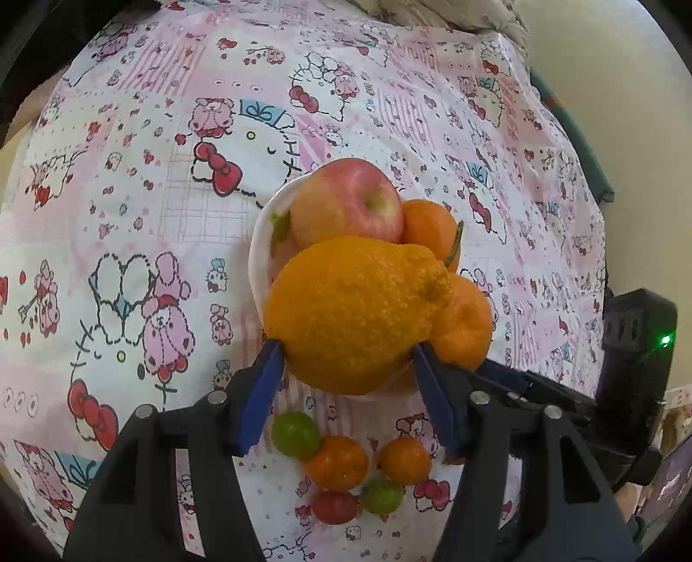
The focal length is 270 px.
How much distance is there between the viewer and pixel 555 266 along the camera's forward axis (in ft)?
1.49

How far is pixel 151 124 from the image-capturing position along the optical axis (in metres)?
0.16

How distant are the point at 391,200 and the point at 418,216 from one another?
0.120ft

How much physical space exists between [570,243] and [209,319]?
768mm

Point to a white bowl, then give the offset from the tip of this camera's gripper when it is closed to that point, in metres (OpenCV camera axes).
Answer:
(259, 241), offset (-0.060, -0.059, 0.045)

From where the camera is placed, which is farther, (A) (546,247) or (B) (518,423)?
(A) (546,247)

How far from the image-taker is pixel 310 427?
155 millimetres

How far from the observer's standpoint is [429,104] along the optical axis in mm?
370

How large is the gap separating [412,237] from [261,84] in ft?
0.80

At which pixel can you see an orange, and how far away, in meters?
(427, 227), 0.202 meters

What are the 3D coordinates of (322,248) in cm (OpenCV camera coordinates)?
(-1.2, -1.3, 12.2)

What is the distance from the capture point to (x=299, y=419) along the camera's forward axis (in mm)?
156

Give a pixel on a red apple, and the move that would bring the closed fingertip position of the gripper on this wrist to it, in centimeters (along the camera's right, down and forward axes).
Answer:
[346,202], offset (-0.1, -8.0, 2.9)

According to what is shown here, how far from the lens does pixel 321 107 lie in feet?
0.89

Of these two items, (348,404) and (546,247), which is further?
(546,247)

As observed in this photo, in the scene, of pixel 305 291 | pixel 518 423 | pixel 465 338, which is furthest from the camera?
pixel 465 338

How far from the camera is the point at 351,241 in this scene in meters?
0.12

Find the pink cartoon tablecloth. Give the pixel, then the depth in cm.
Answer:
[129,215], 14.2 cm

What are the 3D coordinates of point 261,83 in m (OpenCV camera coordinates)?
(-0.100, -0.223, 0.235)

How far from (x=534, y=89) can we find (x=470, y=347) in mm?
1051

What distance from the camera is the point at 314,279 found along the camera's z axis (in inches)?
4.43

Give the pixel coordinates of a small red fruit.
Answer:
(335,506)
